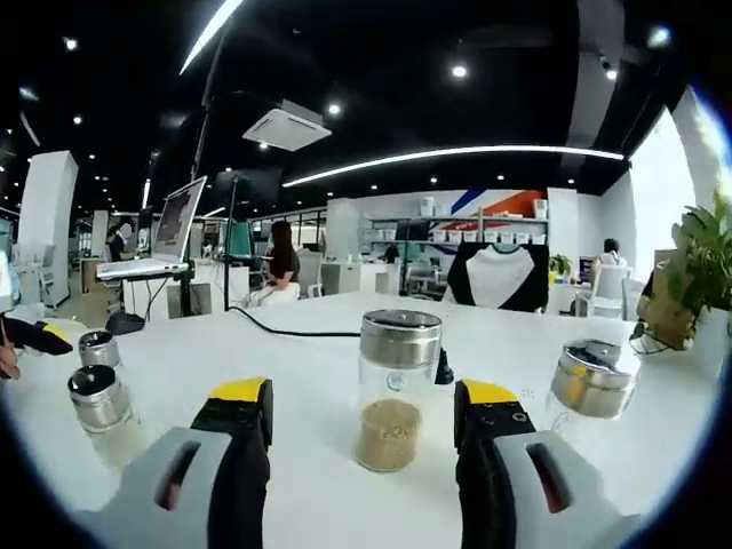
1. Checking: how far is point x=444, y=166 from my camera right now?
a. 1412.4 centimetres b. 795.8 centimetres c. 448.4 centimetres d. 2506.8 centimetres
c
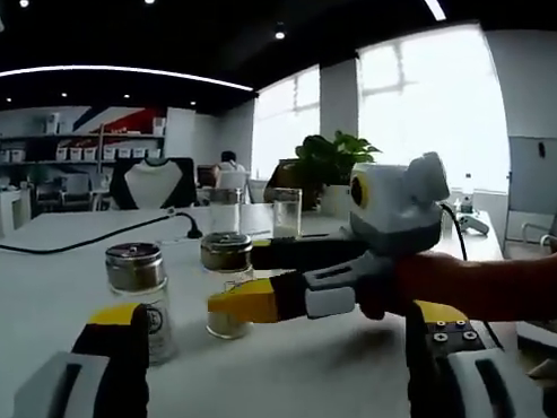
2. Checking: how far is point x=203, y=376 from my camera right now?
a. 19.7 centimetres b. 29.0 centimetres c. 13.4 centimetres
c
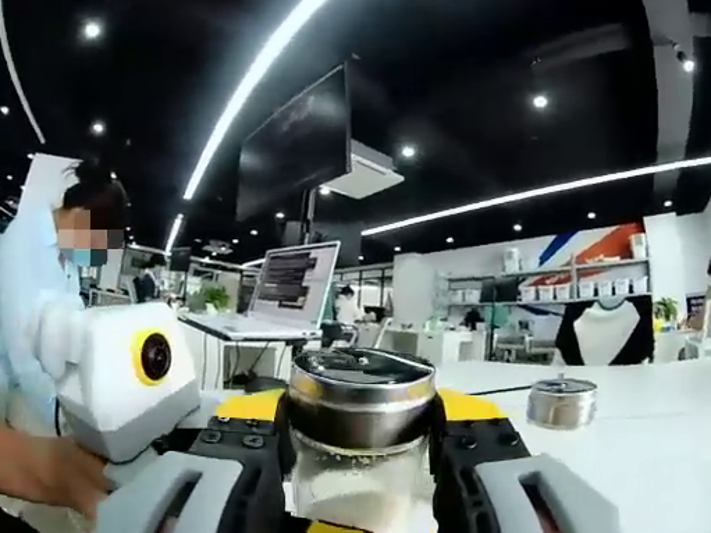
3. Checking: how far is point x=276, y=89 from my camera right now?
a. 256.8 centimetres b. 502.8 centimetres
a
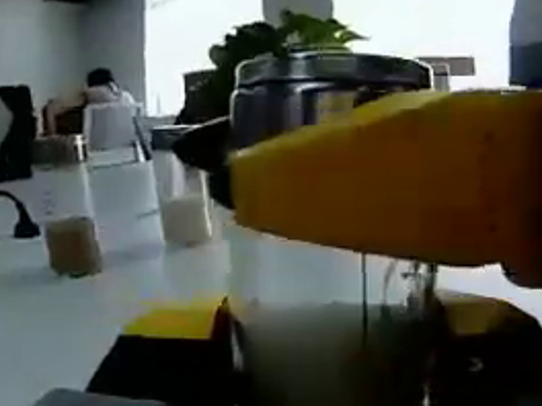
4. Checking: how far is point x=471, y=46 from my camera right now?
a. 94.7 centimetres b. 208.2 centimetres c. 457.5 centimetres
b
